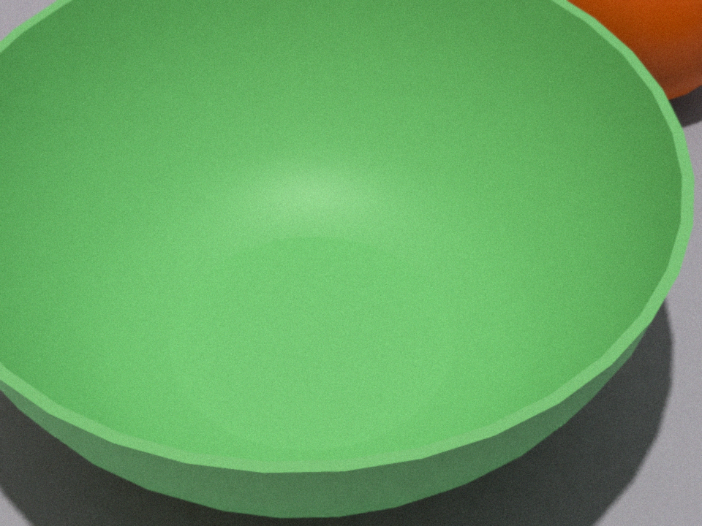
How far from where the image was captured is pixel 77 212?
0.47 m

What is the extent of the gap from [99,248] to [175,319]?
0.03 m

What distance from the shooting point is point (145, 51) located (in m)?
0.48

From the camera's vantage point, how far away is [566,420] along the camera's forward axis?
0.39 metres

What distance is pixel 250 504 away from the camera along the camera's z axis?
373mm

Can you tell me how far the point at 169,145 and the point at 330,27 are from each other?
0.06 meters

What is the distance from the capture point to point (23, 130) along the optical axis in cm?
46.1

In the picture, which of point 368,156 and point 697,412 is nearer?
point 697,412

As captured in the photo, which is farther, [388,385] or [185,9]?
[185,9]

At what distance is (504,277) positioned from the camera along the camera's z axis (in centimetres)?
47.3

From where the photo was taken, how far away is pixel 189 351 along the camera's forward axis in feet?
1.52

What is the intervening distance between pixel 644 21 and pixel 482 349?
4.48 inches

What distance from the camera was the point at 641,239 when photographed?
43.1 centimetres

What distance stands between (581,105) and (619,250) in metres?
0.05

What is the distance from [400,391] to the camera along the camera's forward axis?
45.3 centimetres

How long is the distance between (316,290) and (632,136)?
0.10 m

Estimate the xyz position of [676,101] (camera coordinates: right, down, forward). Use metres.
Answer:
(0.105, -0.052, 0.541)

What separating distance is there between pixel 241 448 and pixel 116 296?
6.2 cm

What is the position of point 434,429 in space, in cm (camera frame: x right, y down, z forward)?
(2.2, 4.4, 44.1)

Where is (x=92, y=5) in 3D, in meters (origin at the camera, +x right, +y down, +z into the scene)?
(-0.072, -0.072, 0.470)
